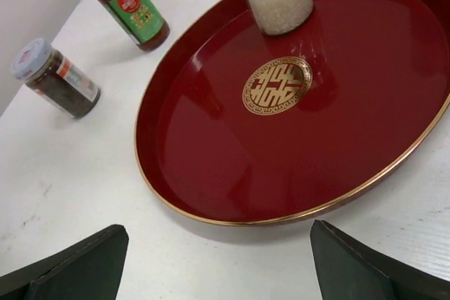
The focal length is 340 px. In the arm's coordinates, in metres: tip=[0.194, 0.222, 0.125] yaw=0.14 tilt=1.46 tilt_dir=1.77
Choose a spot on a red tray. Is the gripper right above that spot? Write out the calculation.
Red tray: at (261, 130)
Going straight down, the gripper lands at: (299, 292)
Gap right in the image: about -0.014 m
Gap up in the image: about 0.143 m
Image right, in the arm's axes = (cos(yaw), sin(yaw)) = (cos(0.14), sin(0.14)) = (0.990, 0.140)
Image up, in the arm's axes = (-sin(yaw), cos(yaw)) = (-0.140, 0.990)
Move = gap right * image right + gap up * image up = -0.014 * (0.990, 0.140) + 0.143 * (-0.140, 0.990) = (-0.034, 0.140) m
Goal = tip + move = (0.194, 0.222) + (-0.034, 0.140) = (0.160, 0.362) m
Length of the move = sqrt((-0.034)^2 + 0.140^2) = 0.144 m
Lined up (within 0.02 m)? 0.144 >= 0.02, so no
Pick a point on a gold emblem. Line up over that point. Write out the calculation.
Gold emblem: at (281, 82)
Going straight down, the gripper lands at: (299, 292)
Gap right in the image: about 0.010 m (measured in the arm's xy plane; from this camera angle, the point appears left of the landing spot)
Gap up in the image: about 0.192 m
Image right, in the arm's axes = (cos(yaw), sin(yaw)) = (cos(0.14), sin(0.14)) = (0.990, 0.140)
Image up, in the arm's axes = (-sin(yaw), cos(yaw)) = (-0.140, 0.990)
Move = gap right * image right + gap up * image up = 0.010 * (0.990, 0.140) + 0.192 * (-0.140, 0.990) = (-0.017, 0.191) m
Goal = tip + move = (0.194, 0.222) + (-0.017, 0.191) = (0.177, 0.413) m
Length of the move = sqrt((-0.017)^2 + 0.191^2) = 0.192 m
Lined up to begin with (within 0.02 m)? 0.192 >= 0.02, so no
